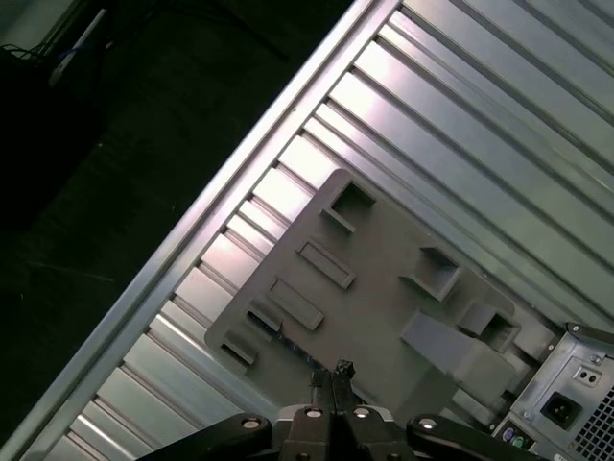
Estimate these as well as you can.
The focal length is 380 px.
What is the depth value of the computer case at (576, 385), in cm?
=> About 32.4 cm
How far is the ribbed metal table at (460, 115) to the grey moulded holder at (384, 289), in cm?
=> About 18.5 cm
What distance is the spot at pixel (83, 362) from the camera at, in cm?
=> About 35.3 cm
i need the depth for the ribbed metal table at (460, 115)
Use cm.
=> About 36.9 cm
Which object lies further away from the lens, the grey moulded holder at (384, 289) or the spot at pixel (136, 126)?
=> The spot at pixel (136, 126)
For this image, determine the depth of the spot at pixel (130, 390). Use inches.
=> About 13.9 in
